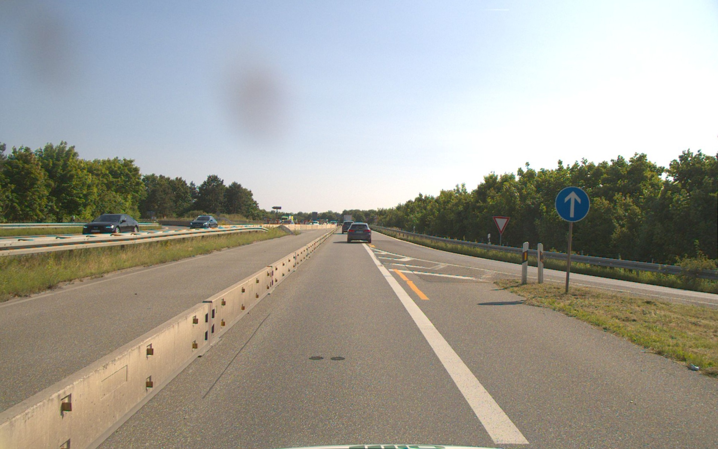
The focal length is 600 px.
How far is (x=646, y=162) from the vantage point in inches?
1390

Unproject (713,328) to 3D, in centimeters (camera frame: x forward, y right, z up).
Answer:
(914, 528, -155)

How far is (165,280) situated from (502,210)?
103 feet

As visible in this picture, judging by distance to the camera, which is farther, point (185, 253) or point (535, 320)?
point (185, 253)

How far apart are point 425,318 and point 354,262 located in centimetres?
1329

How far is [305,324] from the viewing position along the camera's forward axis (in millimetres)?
8919

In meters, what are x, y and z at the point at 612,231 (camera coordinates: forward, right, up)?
(32.04, 13.15, -0.51)

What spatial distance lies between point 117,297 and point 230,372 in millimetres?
6618

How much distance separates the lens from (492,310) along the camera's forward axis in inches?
415

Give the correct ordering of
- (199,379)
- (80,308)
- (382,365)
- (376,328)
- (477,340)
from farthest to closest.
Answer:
(80,308), (376,328), (477,340), (382,365), (199,379)

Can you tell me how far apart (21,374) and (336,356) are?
126 inches

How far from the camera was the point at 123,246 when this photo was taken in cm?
2117

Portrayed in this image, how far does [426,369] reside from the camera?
624 centimetres

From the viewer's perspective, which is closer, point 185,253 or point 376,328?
point 376,328

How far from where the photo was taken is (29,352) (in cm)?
686

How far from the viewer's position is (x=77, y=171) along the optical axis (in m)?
59.1

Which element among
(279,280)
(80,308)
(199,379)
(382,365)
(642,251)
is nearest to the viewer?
(199,379)

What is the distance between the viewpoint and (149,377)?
500cm

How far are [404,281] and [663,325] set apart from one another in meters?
7.27

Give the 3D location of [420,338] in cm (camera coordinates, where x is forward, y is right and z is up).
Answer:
(795, 73, -148)

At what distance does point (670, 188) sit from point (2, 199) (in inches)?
1827

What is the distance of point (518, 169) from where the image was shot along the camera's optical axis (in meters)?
49.3

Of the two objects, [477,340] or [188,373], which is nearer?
[188,373]
